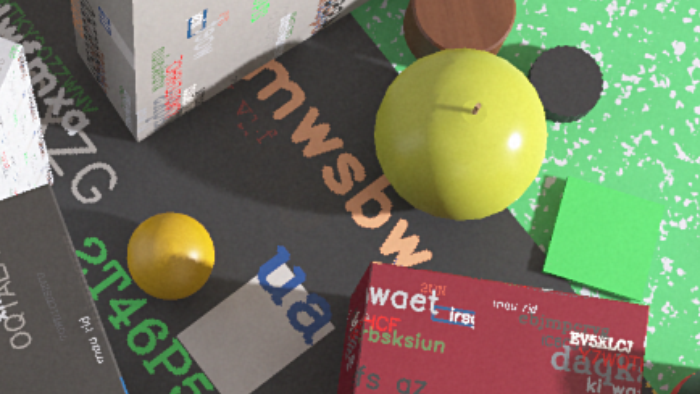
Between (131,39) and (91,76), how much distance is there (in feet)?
0.493

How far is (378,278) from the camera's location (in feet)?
2.433

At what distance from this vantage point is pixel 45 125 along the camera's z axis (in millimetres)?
827

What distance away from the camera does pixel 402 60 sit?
33.69 inches

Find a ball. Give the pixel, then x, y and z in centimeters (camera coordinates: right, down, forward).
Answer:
(170, 255), at (-8.0, 2.6, 77.8)

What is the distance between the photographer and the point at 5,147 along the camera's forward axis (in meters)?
0.671

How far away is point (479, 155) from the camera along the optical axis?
77.4cm

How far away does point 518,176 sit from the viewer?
0.786 meters

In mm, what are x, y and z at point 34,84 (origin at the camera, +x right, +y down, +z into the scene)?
(-150, -53, 831)

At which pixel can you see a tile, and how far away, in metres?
[604,239], 0.839 metres

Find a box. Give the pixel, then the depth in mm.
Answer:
(491, 367), 738 mm

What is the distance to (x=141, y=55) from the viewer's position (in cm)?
70.9

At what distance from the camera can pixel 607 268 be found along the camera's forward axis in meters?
0.836

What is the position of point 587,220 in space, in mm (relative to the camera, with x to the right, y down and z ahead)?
(113, 11, 840)
